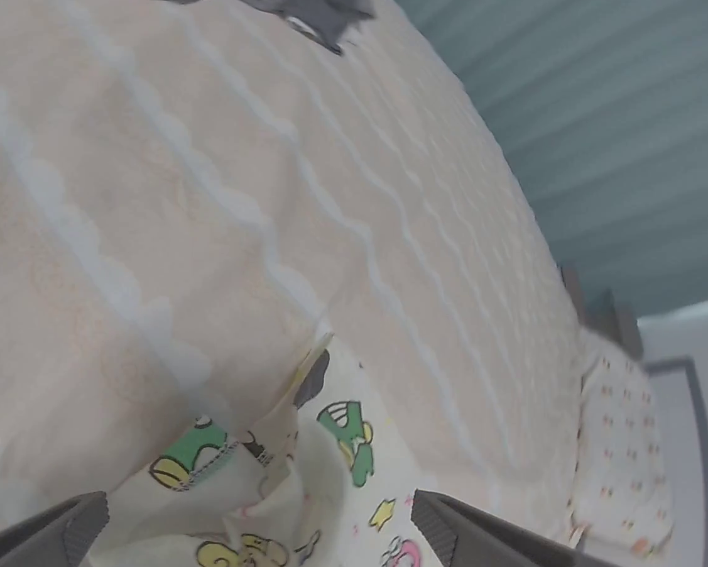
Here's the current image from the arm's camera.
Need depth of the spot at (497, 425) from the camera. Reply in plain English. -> Approximately 33.5 cm.
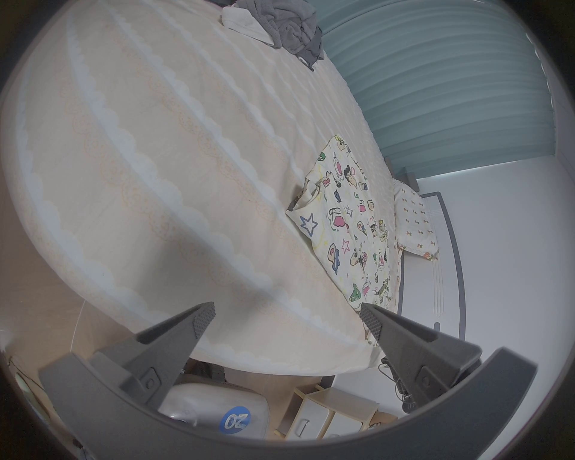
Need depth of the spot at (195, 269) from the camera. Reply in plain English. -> Approximately 10.8 cm.
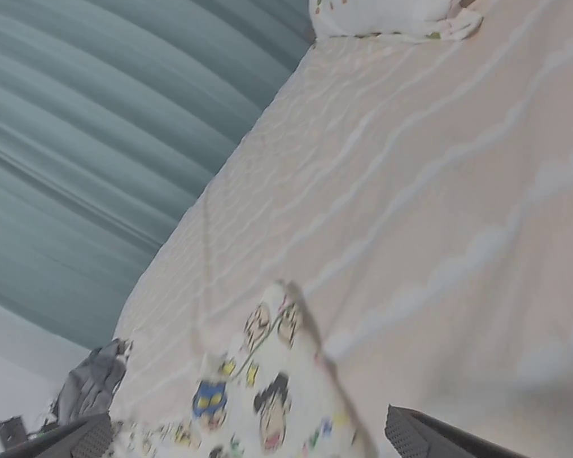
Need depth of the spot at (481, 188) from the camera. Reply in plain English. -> Approximately 17.5 cm.
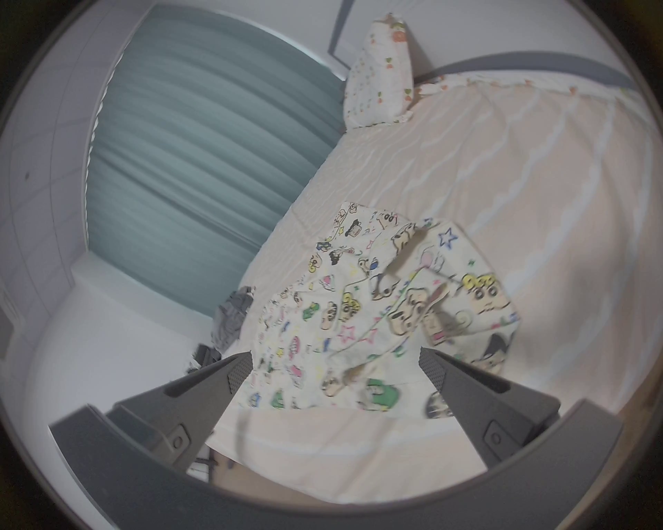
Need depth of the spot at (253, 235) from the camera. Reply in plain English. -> Approximately 169.2 cm.
